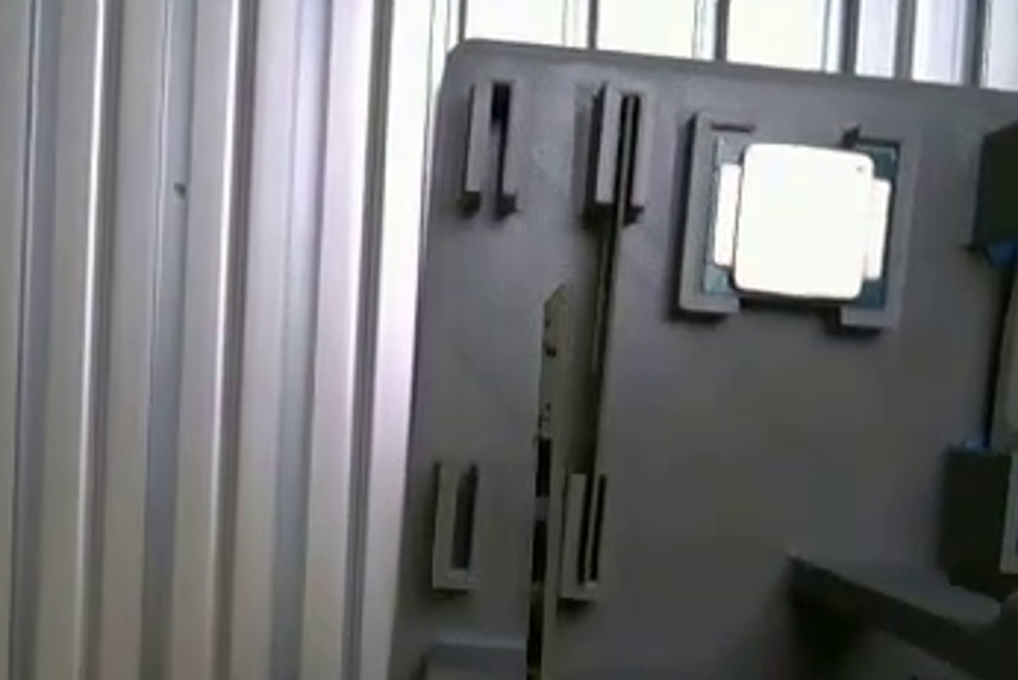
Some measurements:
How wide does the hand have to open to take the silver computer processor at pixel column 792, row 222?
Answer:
Approx. 4.8 cm
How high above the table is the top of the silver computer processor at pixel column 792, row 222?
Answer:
Approx. 2.5 cm
